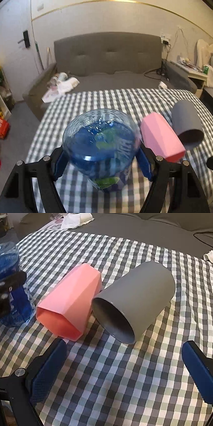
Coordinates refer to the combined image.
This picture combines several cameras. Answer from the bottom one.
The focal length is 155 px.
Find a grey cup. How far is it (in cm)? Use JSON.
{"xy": [135, 300], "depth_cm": 16.0}
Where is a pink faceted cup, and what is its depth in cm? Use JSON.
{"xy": [70, 300], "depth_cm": 16.2}
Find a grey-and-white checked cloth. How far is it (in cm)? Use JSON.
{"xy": [137, 380], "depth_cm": 16.6}
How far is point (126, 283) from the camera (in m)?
0.174
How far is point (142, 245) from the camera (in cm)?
34.1
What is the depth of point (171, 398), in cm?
15.3
